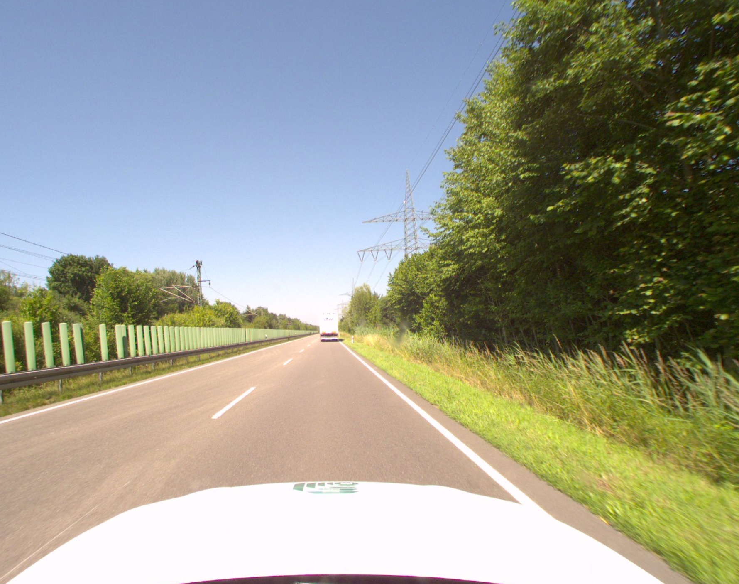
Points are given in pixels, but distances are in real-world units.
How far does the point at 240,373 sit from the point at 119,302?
32.6 feet

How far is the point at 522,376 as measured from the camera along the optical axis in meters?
8.91

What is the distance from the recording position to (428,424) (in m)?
6.60

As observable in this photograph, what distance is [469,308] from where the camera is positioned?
57.7ft

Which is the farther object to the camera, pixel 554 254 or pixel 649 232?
pixel 554 254

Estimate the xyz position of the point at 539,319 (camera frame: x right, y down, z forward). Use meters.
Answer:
(5.06, 0.89, 12.98)

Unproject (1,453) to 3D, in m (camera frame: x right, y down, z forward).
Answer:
(-4.87, 2.08, 4.58)

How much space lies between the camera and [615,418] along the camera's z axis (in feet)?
20.4

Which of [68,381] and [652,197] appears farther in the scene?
[68,381]

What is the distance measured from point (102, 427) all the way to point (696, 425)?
8082 mm

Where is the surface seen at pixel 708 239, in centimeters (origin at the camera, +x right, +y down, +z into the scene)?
(564, -82, 770)

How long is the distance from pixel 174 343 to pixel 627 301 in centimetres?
1745

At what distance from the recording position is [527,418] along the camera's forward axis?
695cm

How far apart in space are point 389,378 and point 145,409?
24.3 feet

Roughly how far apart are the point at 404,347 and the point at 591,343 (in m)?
12.0

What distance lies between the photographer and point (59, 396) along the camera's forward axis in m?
8.86

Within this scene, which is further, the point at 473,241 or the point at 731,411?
the point at 473,241

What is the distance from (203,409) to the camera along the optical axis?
7.49 metres

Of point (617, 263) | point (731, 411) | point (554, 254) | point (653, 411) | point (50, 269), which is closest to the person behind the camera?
point (731, 411)

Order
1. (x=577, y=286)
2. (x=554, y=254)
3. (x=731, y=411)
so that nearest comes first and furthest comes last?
(x=731, y=411), (x=554, y=254), (x=577, y=286)

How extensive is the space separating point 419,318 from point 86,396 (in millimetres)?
21114

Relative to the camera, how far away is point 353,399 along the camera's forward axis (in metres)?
8.77

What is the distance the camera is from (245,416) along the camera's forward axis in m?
6.96
